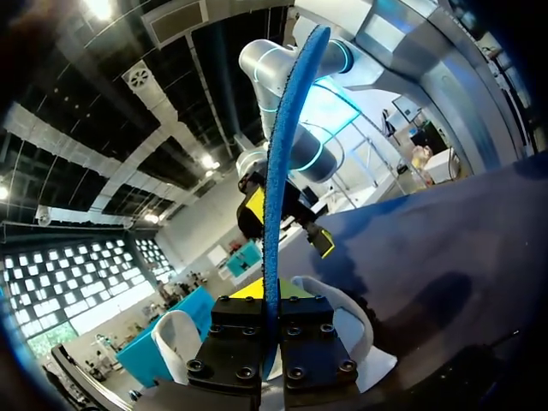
The insole at column 276, row 215 and point column 353, row 81 sit about 0.63 m from each other.
Of the two, point column 401, row 180 and the insole at column 276, row 215, the one nearest the camera is the insole at column 276, row 215.
Seen from the camera, point column 190, row 170 lies at a depth of 6.82 m.
The camera's distance to point column 253, row 253 comes out to 1.53 m.
Depth comparison of point column 365, row 155 and point column 353, row 81: the farther is point column 365, row 155.
